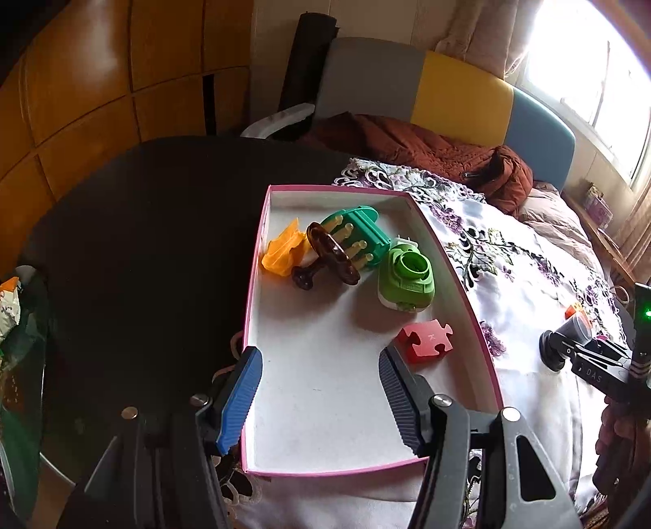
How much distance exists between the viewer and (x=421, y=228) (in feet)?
0.911

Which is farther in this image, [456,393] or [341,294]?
[341,294]

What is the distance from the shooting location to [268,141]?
47.2 centimetres

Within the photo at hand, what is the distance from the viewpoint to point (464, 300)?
20.2 cm

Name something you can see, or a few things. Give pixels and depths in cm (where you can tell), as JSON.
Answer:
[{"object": "pink-rimmed white tray", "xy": [338, 195], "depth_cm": 30.6}, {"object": "brown comb clip", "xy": [330, 256], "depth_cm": 19.3}, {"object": "green round gadget", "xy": [407, 277], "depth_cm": 20.1}, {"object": "green brush", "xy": [362, 236]}]

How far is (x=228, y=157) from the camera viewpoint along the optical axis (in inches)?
16.34

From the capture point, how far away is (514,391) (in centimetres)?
17.5

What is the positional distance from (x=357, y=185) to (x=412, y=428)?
352 mm

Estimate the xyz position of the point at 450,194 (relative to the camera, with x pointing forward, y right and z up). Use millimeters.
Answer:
(392, 238, 164)

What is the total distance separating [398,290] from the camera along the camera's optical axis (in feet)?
0.652

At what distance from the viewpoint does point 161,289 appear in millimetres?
218

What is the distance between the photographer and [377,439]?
0.494 feet

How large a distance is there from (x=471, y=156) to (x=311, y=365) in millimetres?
773

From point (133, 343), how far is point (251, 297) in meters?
0.127

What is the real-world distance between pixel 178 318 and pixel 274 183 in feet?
0.811

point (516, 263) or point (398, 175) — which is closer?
point (516, 263)

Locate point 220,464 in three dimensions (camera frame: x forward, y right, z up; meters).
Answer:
(0.130, -0.069, -0.126)
